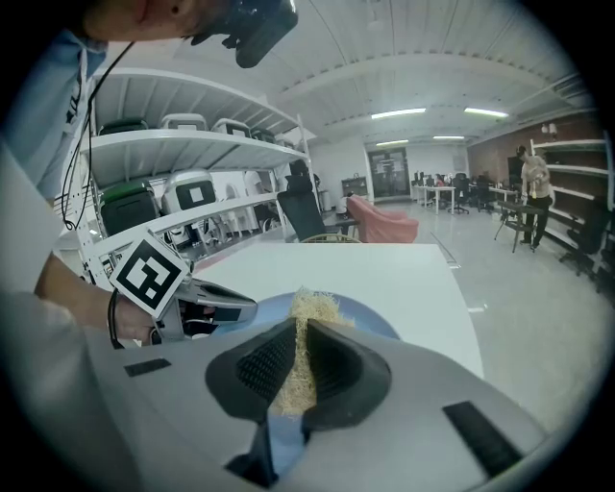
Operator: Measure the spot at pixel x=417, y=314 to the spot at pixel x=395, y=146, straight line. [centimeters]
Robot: I'd say 625.8 cm.
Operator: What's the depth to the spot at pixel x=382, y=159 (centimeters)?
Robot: Its depth is about 440.0 cm.
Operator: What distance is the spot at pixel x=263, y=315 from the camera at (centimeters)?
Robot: Its depth is about 22.9 cm.
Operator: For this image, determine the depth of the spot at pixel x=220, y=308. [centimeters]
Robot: 16.5 cm, roughly.
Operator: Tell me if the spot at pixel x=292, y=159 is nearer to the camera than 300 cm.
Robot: Yes.
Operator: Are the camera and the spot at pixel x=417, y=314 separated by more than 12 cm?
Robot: Yes.
